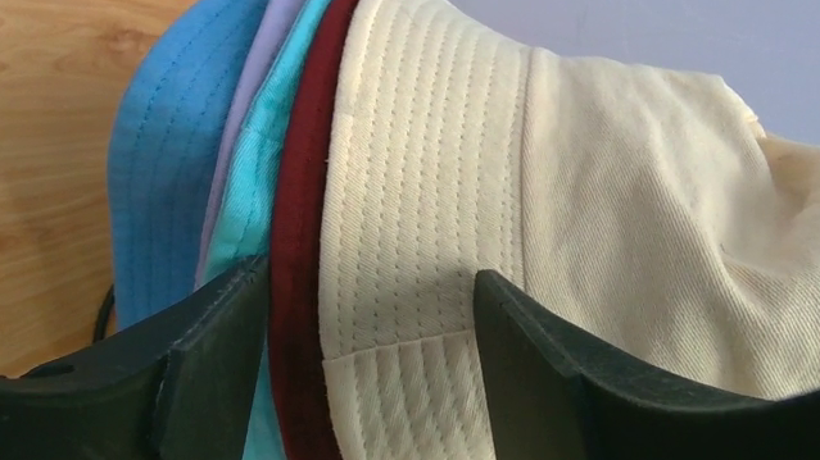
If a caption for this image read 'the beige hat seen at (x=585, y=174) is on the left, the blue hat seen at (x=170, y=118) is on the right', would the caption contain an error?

Yes

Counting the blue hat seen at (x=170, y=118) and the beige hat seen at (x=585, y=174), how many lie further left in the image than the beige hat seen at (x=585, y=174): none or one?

One

